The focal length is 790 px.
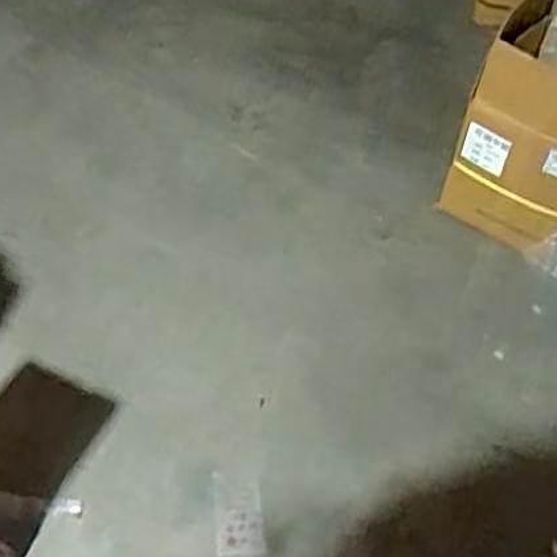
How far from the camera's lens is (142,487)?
1.356 m

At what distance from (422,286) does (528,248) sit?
242 millimetres

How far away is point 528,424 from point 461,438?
5.33 inches

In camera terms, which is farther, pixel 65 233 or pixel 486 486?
pixel 65 233

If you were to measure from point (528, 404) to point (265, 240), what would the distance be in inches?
24.84

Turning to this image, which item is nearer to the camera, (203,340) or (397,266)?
(203,340)

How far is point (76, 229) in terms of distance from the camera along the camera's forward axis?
1.672 m

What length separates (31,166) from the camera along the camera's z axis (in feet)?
6.455

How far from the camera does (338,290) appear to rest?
169.9cm

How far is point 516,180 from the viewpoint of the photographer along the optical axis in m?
1.670

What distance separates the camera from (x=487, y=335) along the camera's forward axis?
1.636 meters

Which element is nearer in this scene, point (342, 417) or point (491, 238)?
point (342, 417)

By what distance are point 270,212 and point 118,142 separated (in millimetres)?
493

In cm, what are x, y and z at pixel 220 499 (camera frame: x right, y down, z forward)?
(-9.7, 36.3, 136.6)

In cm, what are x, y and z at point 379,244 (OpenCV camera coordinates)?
(22.5, -7.9, 178.3)

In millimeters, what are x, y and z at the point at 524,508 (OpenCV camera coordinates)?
(420, 389, 1411)

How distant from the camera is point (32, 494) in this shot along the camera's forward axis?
1321mm

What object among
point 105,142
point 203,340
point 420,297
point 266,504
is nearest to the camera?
point 266,504

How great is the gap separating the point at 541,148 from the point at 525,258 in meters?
0.246

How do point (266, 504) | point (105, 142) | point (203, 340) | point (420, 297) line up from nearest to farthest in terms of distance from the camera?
point (266, 504) → point (203, 340) → point (420, 297) → point (105, 142)

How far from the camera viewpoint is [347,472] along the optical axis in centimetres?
142.2

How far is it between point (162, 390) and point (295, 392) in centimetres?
24.8

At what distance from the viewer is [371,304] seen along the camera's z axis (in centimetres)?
169.2
